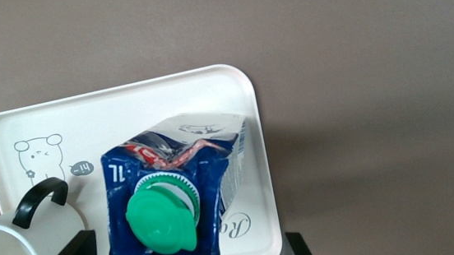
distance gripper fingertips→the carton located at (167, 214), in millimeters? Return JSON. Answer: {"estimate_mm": 40}
